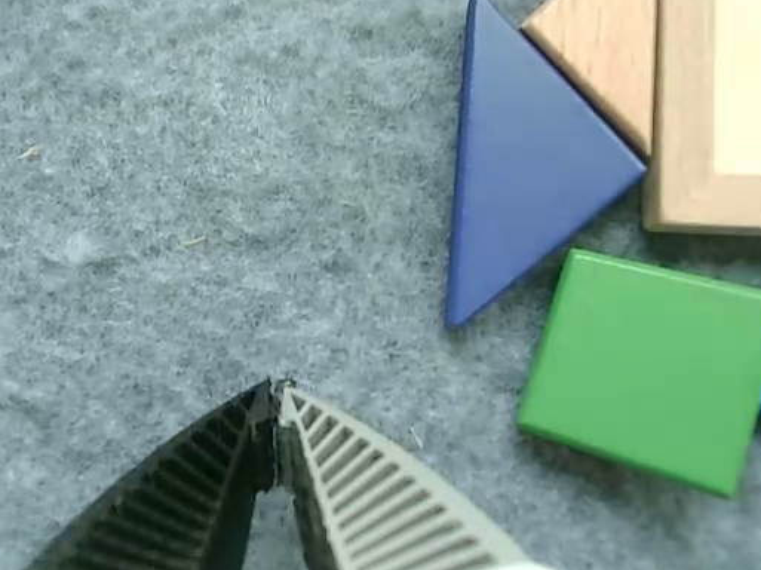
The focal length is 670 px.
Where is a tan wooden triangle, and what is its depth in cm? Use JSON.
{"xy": [597, 27], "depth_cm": 12.5}
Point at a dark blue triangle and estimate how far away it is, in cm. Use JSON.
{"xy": [540, 162], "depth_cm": 12.4}
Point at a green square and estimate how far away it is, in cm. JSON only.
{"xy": [653, 365], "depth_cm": 11.5}
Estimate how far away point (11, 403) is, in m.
0.14
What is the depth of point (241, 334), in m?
0.14
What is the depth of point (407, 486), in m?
0.10
